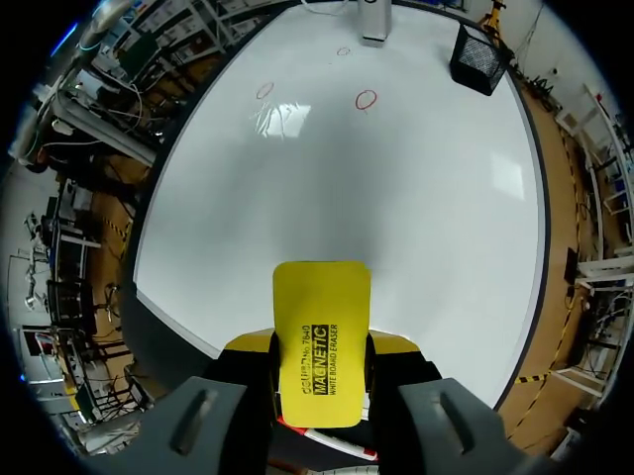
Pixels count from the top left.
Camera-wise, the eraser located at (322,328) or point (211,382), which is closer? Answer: point (211,382)
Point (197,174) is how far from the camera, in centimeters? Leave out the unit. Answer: 25.0
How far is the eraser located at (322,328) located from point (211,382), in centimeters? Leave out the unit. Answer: 5.4
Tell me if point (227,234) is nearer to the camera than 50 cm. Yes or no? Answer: yes
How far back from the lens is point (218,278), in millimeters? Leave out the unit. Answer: 219
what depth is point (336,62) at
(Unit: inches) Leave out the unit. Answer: 9.4
